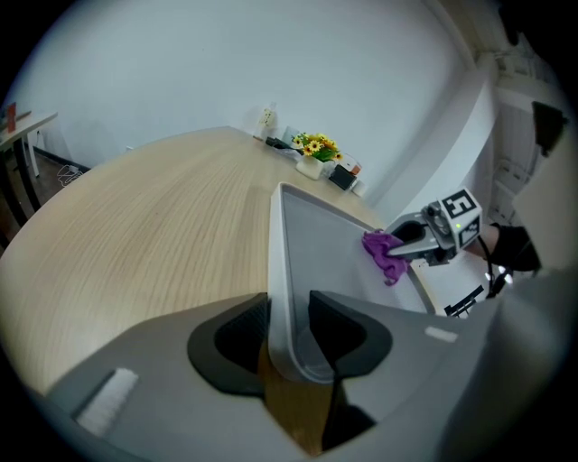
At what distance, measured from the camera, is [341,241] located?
22.7 cm

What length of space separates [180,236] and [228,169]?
19.1 cm

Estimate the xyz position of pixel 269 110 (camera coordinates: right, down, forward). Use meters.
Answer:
(-0.107, -0.627, 0.577)

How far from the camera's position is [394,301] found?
0.502 feet

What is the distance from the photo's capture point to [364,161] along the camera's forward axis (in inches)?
33.82

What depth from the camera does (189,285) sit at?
3.30 inches

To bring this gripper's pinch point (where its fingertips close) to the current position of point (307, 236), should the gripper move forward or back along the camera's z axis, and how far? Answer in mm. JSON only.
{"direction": "forward", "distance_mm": 75}

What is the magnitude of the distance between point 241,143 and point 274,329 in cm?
55.3

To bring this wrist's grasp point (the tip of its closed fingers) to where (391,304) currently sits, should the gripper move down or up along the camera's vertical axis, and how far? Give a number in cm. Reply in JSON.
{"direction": "down", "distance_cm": 5.1}

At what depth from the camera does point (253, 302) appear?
7.9 cm

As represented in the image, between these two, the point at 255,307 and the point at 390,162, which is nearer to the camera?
the point at 255,307

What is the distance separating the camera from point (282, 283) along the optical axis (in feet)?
0.354

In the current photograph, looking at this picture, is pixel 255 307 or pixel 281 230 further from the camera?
pixel 281 230

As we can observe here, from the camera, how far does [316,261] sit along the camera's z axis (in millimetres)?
157

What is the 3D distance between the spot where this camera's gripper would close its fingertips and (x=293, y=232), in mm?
83

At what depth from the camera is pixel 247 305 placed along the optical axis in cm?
7.5

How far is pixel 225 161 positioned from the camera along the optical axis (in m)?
0.267

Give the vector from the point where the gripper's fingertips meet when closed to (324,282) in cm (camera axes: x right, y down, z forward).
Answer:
(3.0, 0.6, 3.2)

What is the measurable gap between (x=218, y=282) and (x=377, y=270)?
0.828 ft

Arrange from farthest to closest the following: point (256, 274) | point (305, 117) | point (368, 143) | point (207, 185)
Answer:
point (368, 143) > point (305, 117) > point (207, 185) > point (256, 274)

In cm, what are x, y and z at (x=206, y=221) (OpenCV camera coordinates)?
(-9.0, -0.9, 13.4)

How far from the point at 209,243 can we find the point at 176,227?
37mm

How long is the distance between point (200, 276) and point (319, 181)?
558 mm

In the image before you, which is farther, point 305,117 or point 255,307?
point 305,117

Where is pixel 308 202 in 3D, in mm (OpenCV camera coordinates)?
(38, -55, 271)

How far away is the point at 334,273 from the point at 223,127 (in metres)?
0.801

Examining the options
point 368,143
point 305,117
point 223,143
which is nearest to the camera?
point 223,143
